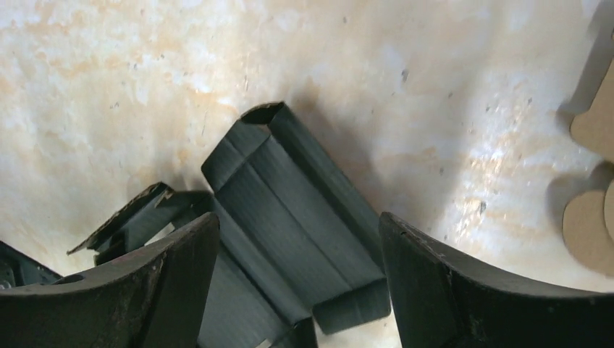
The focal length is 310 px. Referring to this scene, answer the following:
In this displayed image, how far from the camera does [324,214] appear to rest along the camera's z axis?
19.3 centimetres

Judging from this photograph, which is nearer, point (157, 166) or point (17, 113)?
point (157, 166)

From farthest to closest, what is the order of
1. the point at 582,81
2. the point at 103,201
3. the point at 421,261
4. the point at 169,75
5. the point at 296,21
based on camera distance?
the point at 103,201
the point at 169,75
the point at 296,21
the point at 582,81
the point at 421,261

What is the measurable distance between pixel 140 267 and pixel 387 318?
18.6 cm

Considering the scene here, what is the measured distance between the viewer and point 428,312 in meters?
0.091

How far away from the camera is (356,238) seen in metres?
0.192

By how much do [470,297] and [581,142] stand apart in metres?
0.127

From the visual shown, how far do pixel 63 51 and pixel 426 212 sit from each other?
0.305m

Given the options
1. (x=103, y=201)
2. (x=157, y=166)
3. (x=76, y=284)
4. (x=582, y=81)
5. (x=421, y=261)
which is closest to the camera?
(x=76, y=284)

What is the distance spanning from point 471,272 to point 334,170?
0.365 feet

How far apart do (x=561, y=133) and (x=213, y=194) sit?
0.213 metres

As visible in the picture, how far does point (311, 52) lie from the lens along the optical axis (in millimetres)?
181

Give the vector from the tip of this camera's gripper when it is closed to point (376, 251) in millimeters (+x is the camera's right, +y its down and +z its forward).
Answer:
(46, 26, 43)

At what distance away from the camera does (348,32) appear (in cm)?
17.1

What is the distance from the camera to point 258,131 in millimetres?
187

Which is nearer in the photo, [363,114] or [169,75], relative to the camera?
[363,114]

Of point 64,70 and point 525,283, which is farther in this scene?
point 64,70

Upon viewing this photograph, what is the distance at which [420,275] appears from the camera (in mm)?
97

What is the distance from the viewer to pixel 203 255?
4.81 inches

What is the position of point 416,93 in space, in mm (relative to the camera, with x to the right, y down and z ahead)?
(59, -45, 168)

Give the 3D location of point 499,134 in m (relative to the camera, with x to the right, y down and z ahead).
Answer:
(0.099, -0.021, 0.159)

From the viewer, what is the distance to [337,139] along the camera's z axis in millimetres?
192

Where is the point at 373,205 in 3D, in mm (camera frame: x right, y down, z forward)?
(41, 18, 196)

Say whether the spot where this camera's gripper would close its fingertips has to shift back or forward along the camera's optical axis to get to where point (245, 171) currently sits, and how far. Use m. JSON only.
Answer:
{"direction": "forward", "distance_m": 0.058}

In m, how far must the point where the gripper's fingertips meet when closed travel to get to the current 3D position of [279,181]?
0.053

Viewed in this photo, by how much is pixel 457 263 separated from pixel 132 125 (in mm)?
253

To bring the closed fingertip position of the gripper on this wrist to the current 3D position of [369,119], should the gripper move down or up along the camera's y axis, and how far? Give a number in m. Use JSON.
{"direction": "up", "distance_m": 0.053}
